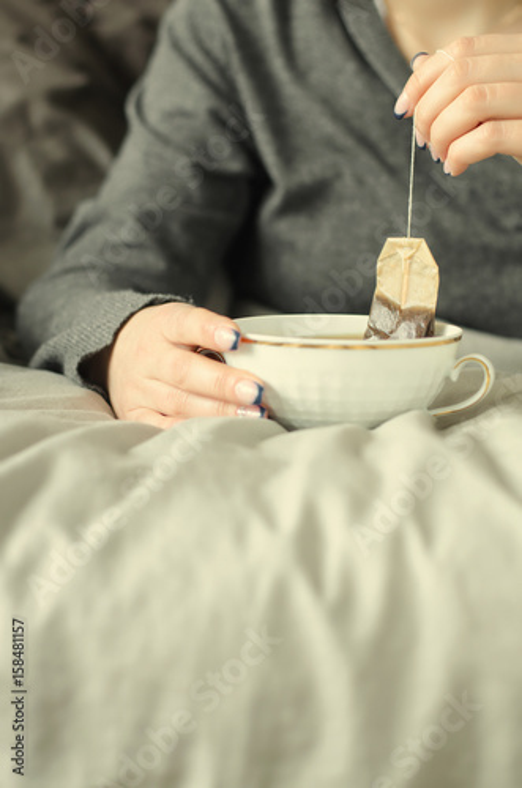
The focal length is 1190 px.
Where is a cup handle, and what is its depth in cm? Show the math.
Location: (480, 391)
Edge pixels: (443, 415), (488, 358)
Span in the image = √((488 − 443)² + (415 − 358)²) = 73 px
True span ≈ 3.7 cm
Depth = focal length × true span / span in the image = 1190 × 3.7 / 73 = 60.3 cm
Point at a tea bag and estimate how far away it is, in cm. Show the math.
Location: (404, 292)
Edge pixels: (398, 338), (412, 238)
Span in the image = √((412 − 398)² + (338 − 238)²) = 101 px
True span ≈ 5.1 cm
Depth = focal length × true span / span in the image = 1190 × 5.1 / 101 = 60.1 cm
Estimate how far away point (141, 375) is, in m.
0.634
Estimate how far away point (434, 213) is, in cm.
84.5
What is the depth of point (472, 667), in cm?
47.1
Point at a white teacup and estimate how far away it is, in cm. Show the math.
Location: (349, 371)
Edge pixels: (223, 355), (491, 380)
Span in the image = √((491 − 223)² + (380 − 355)²) = 269 px
True span ≈ 12.8 cm
Depth = focal length × true span / span in the image = 1190 × 12.8 / 269 = 56.6 cm
